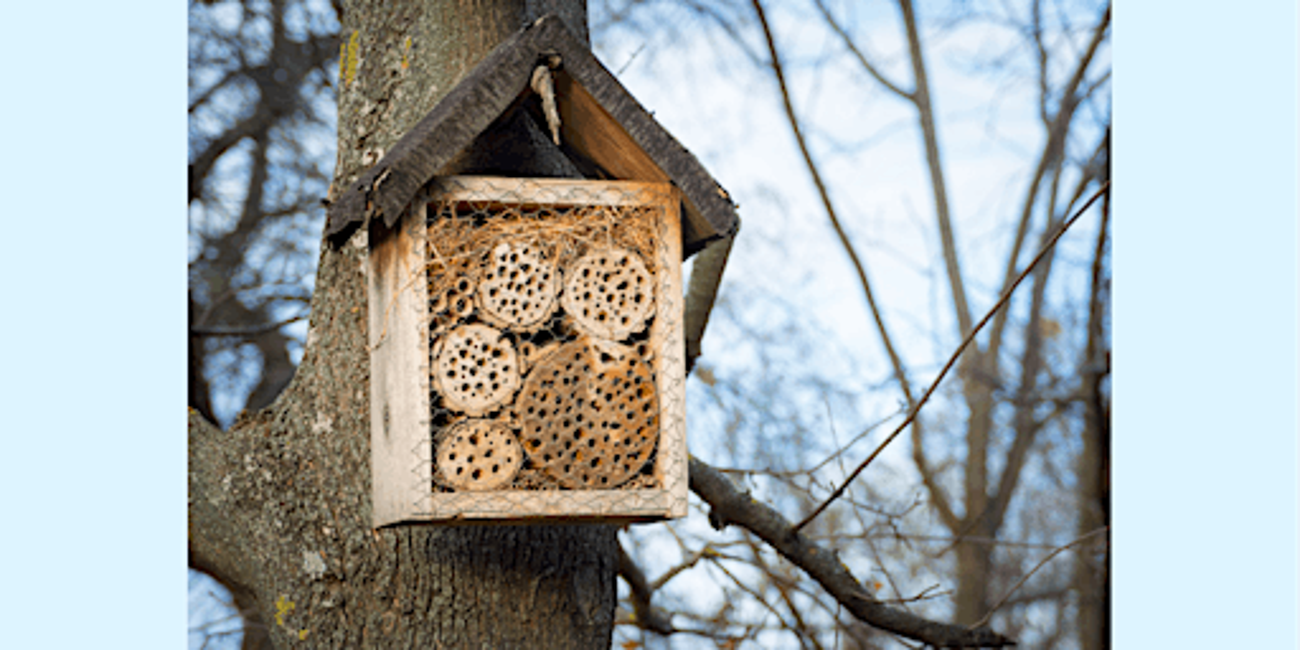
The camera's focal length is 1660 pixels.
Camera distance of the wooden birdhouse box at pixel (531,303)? ~118.8 cm
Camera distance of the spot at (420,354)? ~116.7 cm
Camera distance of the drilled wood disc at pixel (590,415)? ~118.4 cm
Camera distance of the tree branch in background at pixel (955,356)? ~128.1 cm
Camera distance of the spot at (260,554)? ~139.6 cm
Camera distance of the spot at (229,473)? ~143.5 cm
